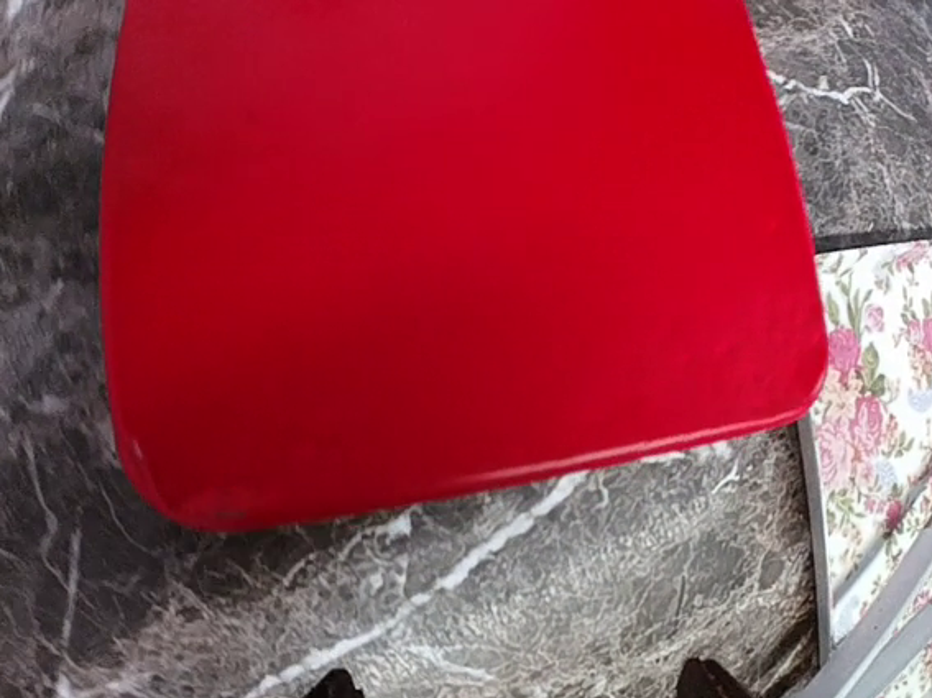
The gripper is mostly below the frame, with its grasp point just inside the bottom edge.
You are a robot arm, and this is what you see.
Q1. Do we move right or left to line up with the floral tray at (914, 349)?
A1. right

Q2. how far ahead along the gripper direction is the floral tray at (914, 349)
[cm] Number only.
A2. 18.3

